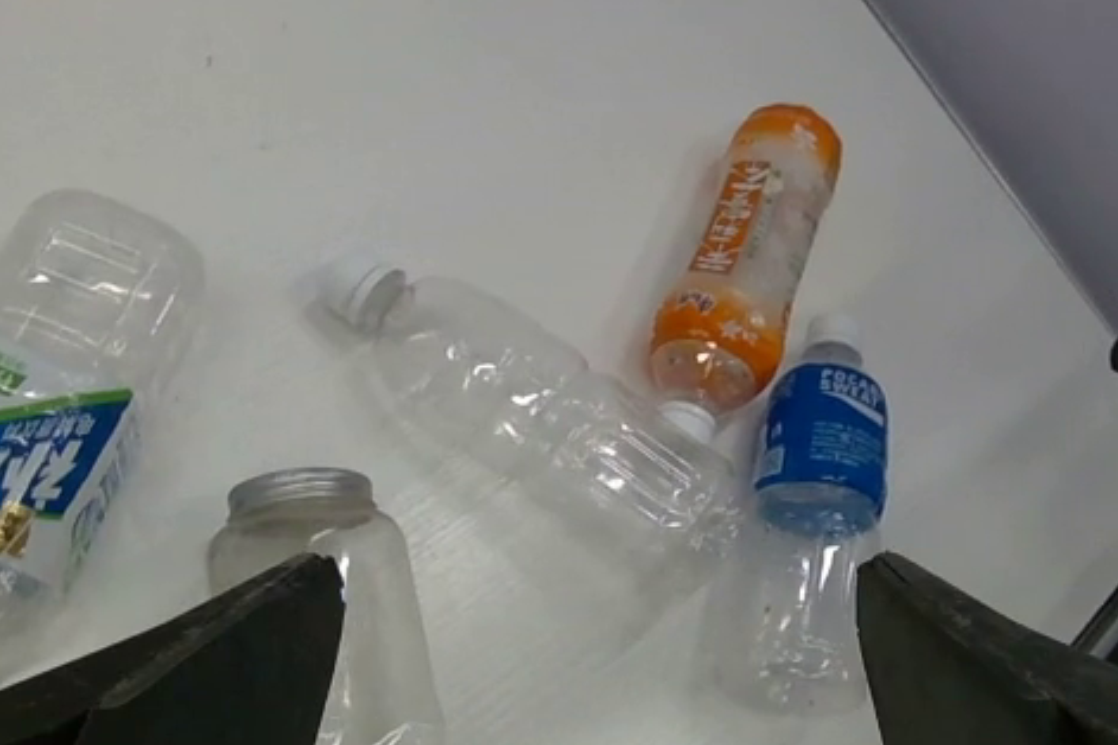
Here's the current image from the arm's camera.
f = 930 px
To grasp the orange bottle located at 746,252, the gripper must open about 2.2 inches.
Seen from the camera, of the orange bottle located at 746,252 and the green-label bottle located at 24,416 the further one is the orange bottle.
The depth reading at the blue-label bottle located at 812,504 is 17.5 inches.
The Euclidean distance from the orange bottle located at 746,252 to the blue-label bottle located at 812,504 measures 5.1 inches.
